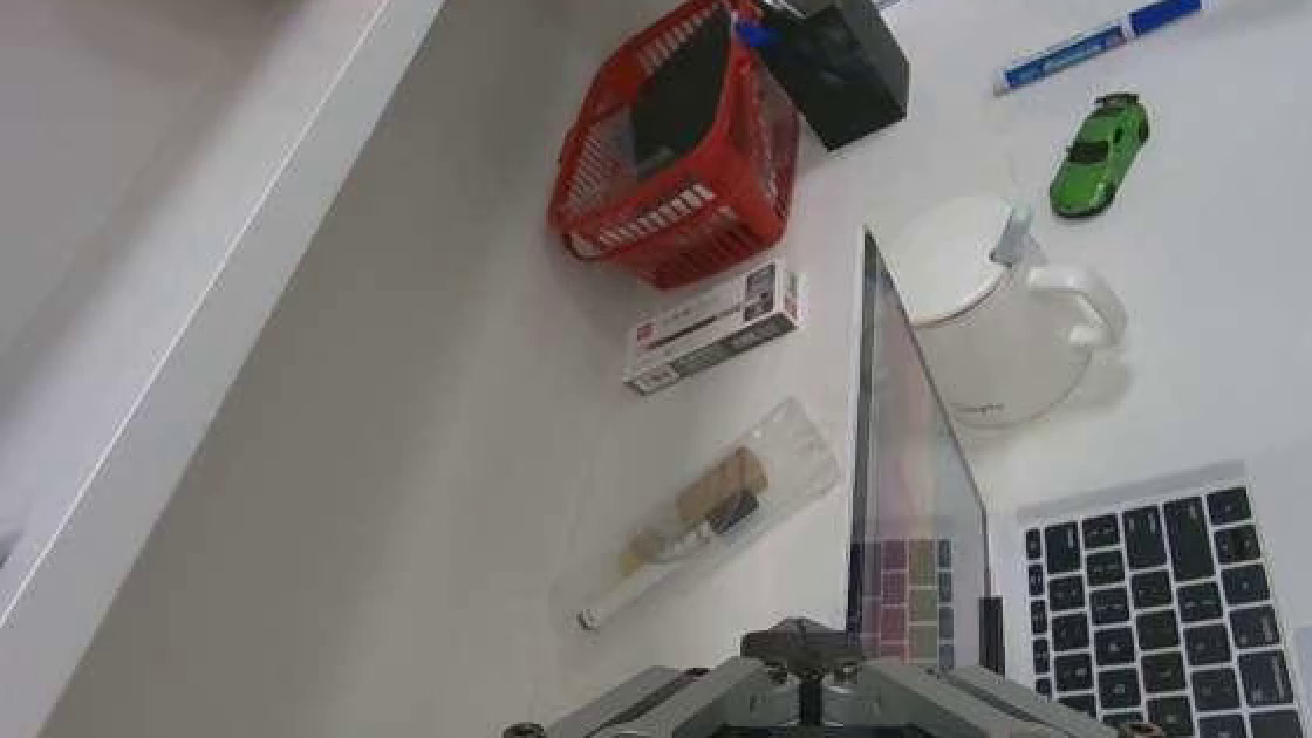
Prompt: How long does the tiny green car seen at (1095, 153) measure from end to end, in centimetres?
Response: Best guess, 8.4 centimetres.

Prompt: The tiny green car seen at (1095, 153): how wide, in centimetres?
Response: 3.9 centimetres, roughly.

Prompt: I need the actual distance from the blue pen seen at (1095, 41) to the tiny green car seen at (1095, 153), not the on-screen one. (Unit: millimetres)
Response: It comes to 131 millimetres.

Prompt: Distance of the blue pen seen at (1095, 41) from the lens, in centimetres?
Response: I'd say 62.3 centimetres.

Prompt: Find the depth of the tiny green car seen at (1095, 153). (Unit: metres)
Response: 0.545 metres.

